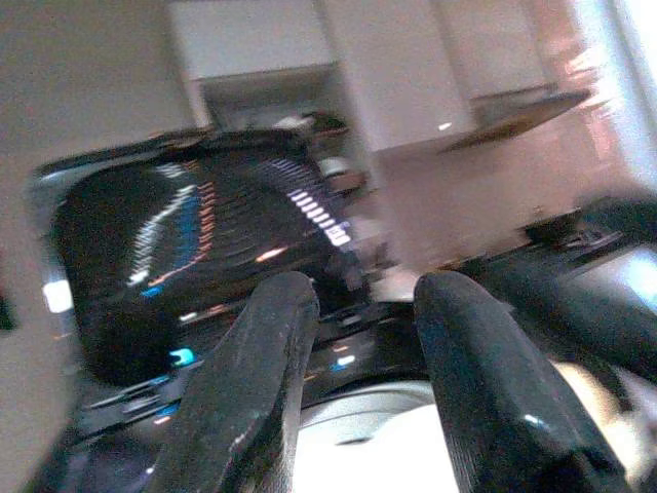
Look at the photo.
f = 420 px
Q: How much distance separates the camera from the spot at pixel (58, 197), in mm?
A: 572 mm or so.
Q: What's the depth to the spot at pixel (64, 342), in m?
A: It's 0.538 m away.
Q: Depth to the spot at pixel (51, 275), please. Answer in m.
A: Around 0.551 m.
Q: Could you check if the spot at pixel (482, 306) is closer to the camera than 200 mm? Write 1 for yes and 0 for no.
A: 1
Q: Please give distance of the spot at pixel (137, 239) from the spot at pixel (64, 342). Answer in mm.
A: The distance is about 160 mm.
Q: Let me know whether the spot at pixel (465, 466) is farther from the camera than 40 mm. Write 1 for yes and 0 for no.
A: 1
